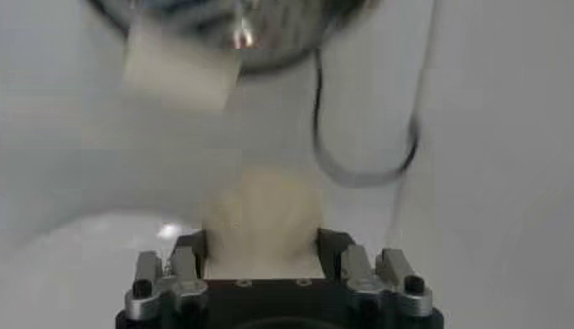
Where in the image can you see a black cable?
(317, 103)

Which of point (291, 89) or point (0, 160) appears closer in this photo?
point (0, 160)

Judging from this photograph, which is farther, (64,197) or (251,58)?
(64,197)

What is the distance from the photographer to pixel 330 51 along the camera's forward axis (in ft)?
1.858

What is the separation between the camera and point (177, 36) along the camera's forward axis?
0.949 ft

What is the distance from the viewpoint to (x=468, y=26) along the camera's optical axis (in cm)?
57.2

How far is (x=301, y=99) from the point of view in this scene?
1.793ft

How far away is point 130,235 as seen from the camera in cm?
45.0

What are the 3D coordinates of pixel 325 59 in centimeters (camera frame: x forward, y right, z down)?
(56.3, 5.1, -14.3)

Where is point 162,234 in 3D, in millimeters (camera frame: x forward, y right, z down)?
(460, -142, 79)

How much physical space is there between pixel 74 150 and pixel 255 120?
0.218m

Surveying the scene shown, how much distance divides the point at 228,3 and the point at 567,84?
332 millimetres

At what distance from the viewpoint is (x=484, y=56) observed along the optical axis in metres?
0.526

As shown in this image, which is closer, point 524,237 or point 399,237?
point 524,237

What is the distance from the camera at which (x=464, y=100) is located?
53.3cm

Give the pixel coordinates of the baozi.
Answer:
[263, 219]

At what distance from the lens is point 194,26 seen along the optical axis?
1.149ft

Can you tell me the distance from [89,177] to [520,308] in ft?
1.479

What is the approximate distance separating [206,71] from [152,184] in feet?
0.725
